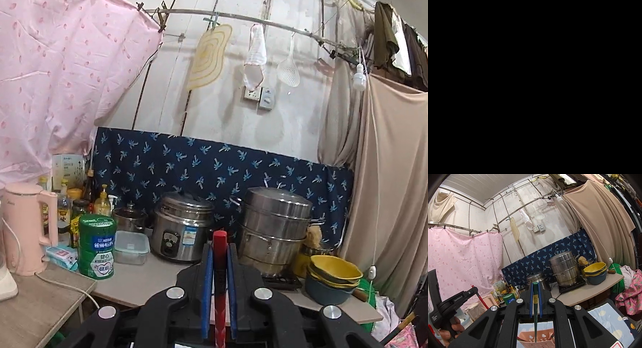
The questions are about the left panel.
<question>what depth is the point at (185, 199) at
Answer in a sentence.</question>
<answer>The point at (185, 199) sits about 87.3 cm away.</answer>
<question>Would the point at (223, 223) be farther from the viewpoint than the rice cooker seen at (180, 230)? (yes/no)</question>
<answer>Yes</answer>
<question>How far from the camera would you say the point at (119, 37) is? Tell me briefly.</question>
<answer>Depth: 87.0 cm.</answer>
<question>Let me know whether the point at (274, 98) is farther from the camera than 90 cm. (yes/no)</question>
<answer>Yes</answer>
